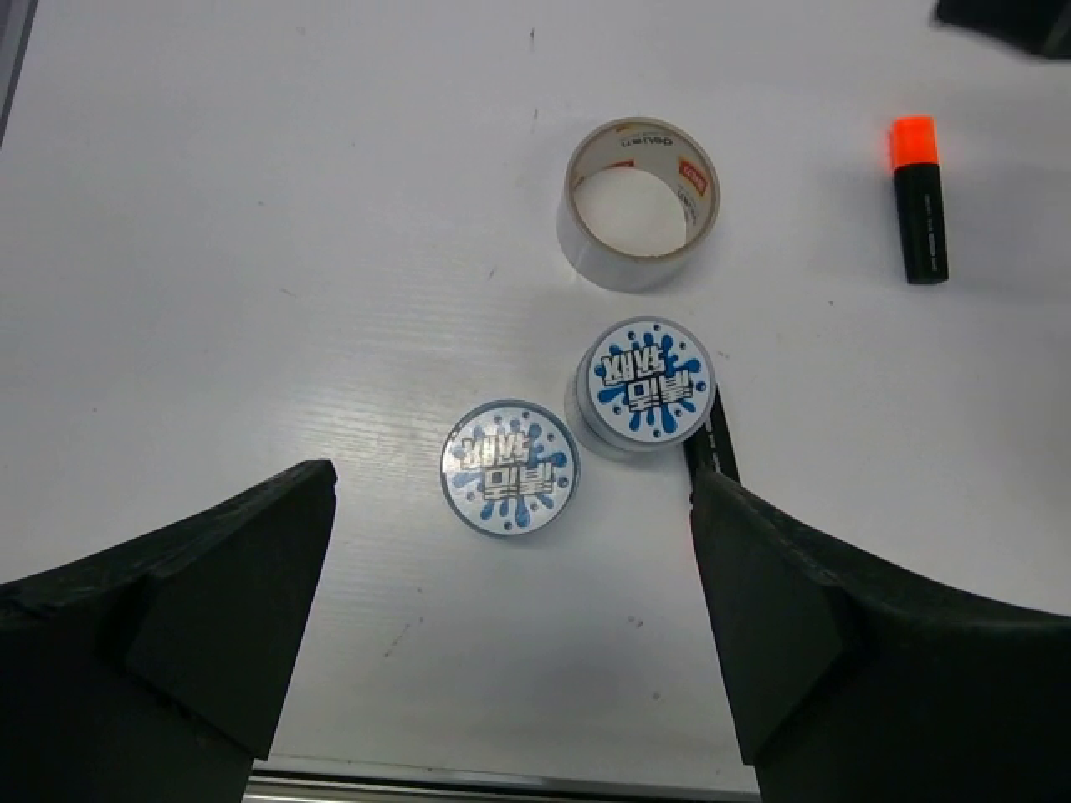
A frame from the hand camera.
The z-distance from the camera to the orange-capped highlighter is 40.0 cm.
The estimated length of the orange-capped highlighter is 10.5 cm.
